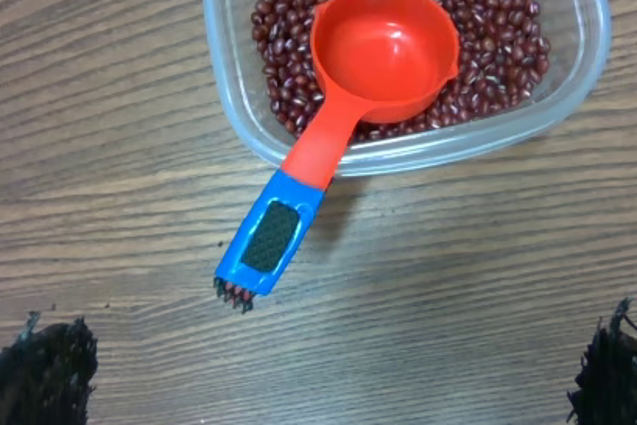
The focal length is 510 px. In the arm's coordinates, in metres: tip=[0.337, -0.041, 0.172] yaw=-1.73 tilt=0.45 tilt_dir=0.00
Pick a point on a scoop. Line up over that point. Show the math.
Scoop: pixel (383, 38)
Where the gripper would land: (370, 238)
Error right in the picture ≈ 0.007 m
Error up in the picture ≈ 0.099 m
Picture right, in the arm's axes = (cos(yaw), sin(yaw)) = (cos(-1.73), sin(-1.73)) = (-0.159, -0.987)
Picture up, in the arm's axes = (-sin(yaw), cos(yaw)) = (0.987, -0.159)
Move = error right × picture right + error up × picture up = 0.007 × (-0.159, -0.987) + 0.099 × (0.987, -0.159) = (0.097, -0.023) m
Target = tip + move = (0.337, -0.041) + (0.097, -0.023) = (0.434, -0.064) m
Distance to move = √(0.097² + (-0.023)²) = 0.100 m
Lined up already (within 0.02 m)? 0.100 ≥ 0.02, so no
